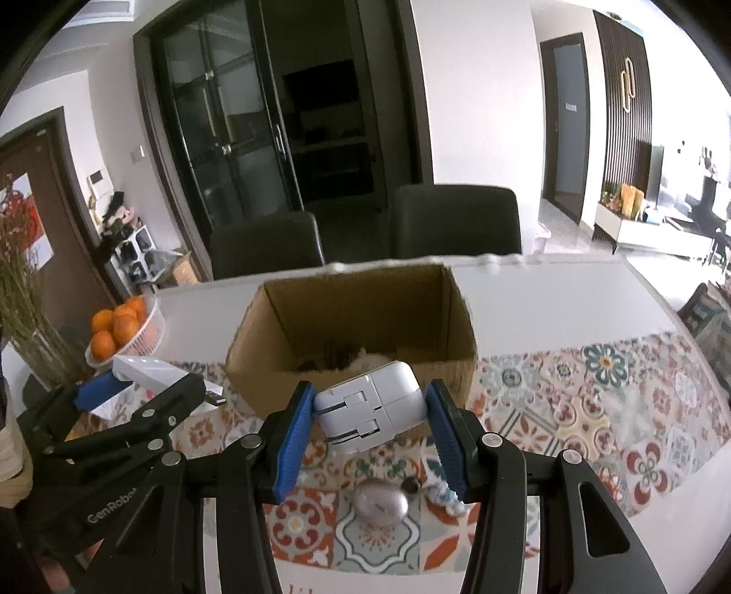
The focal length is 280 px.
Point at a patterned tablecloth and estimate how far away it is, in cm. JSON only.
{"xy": [594, 411], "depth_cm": 28.2}
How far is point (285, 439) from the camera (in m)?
0.079
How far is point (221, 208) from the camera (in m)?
1.526
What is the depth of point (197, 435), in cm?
34.7
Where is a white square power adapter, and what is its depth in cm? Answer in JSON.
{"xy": [372, 411], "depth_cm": 10.4}
